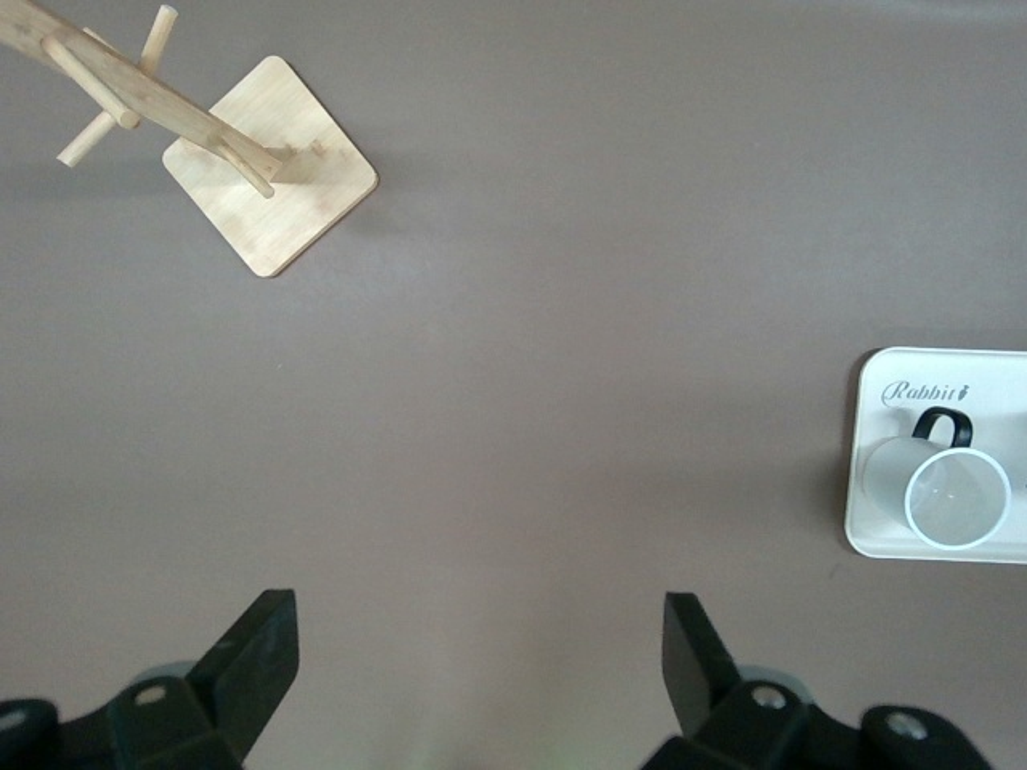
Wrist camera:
The cup at <950, 493> measures 9.3cm across.
Measured from the camera, the cup at <950, 493> is 62.6cm away.
The estimated depth of the tray at <904, 380> from the camera is 63.1cm.
